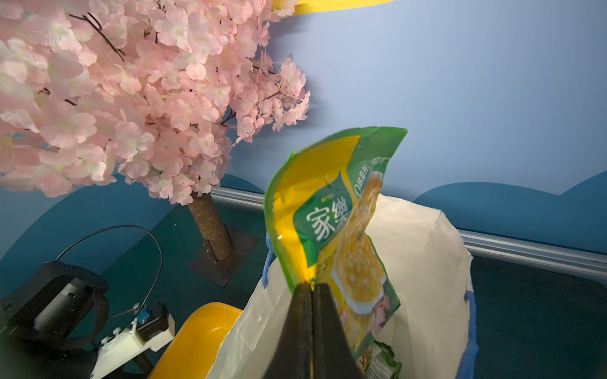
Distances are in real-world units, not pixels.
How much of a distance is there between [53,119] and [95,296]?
19.9 centimetres

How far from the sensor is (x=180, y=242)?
673 millimetres

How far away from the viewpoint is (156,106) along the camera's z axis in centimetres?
29.9

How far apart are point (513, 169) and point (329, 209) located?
0.498 m

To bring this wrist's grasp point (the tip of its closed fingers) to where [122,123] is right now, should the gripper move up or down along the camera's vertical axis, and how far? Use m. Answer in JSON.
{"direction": "up", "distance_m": 0.111}

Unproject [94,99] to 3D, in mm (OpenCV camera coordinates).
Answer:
(-219, -80, 223)

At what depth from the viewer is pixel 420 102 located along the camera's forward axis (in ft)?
1.318

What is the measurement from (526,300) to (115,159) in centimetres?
73.1

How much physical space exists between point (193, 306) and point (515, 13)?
2.549ft

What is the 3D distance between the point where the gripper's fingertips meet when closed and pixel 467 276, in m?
0.229

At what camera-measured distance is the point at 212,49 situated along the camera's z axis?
0.266 m

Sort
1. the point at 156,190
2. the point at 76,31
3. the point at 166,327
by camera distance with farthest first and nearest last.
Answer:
the point at 156,190 → the point at 166,327 → the point at 76,31

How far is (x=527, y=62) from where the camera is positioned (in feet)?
1.057

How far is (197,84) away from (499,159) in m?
0.538

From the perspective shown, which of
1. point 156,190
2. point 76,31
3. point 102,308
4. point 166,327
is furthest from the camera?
point 156,190

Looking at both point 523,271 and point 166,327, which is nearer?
point 166,327

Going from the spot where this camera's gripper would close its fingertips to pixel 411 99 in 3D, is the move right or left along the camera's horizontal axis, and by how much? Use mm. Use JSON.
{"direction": "right", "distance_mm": 205}

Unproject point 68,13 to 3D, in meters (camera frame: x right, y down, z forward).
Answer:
(-0.216, -0.144, 0.195)

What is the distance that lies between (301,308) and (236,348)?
169mm

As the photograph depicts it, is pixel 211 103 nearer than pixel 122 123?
No

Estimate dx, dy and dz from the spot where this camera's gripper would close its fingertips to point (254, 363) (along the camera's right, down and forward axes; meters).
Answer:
(-0.043, 0.100, 0.094)

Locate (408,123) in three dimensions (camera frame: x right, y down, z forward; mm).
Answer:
(213, -109, 428)

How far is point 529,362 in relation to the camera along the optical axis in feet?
1.157

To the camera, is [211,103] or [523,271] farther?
[523,271]

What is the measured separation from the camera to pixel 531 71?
32.5 centimetres

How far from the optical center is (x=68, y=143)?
21.4 cm

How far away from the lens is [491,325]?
40.0cm
